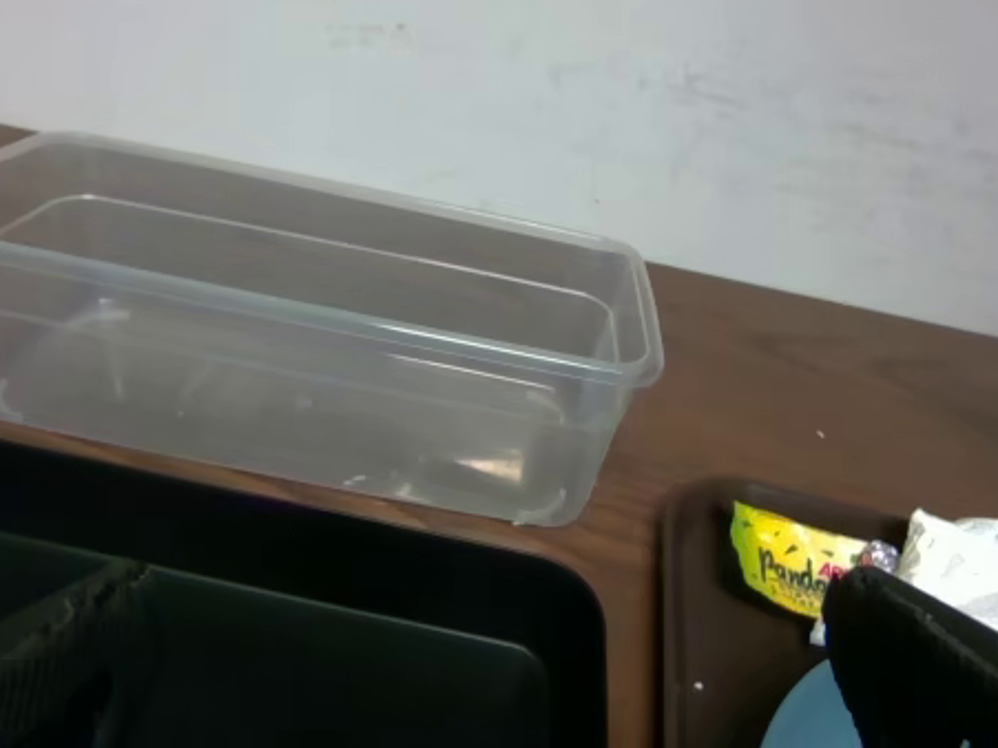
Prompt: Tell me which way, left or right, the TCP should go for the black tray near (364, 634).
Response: left

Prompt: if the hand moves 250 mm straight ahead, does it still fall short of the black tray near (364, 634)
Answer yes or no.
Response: no

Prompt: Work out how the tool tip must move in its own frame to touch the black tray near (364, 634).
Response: left by 48 mm / down by 140 mm / forward by 123 mm

